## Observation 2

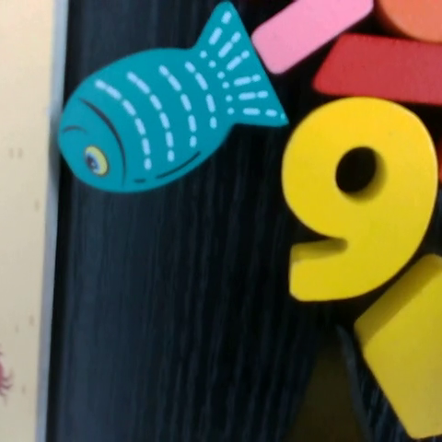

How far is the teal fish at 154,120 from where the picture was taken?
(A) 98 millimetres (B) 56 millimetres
(A) 98 millimetres
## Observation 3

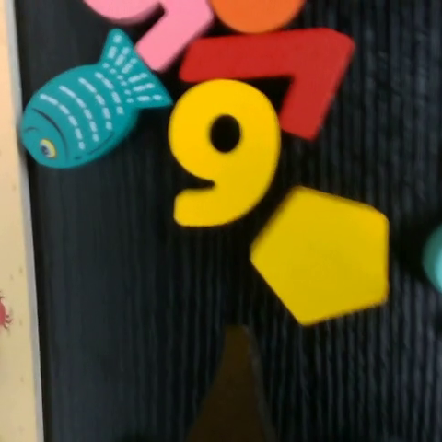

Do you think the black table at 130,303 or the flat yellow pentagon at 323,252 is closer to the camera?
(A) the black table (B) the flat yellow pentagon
(B) the flat yellow pentagon
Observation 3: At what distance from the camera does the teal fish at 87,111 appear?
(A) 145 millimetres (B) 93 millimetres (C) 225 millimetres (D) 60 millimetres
(A) 145 millimetres
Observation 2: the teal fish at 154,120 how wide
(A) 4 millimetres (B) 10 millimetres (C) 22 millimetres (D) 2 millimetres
(C) 22 millimetres
